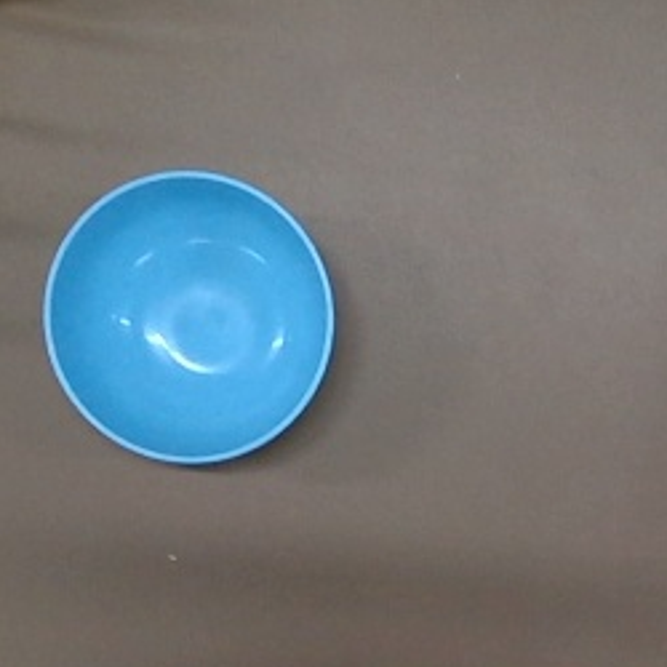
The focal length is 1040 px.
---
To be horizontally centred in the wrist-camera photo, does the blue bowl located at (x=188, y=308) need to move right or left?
right
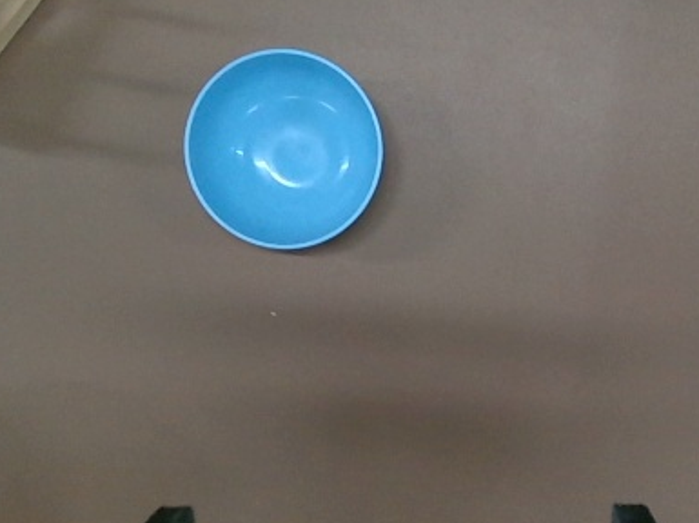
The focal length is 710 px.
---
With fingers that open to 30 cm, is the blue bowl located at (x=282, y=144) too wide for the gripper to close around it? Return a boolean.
False
